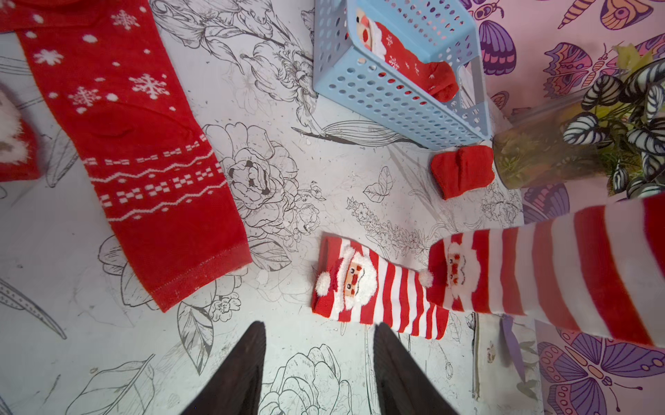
Fingertips to the snowflake sock, what's the distance?

The straight-line distance between the gripper tips and the snowflake sock is 17.6 cm.

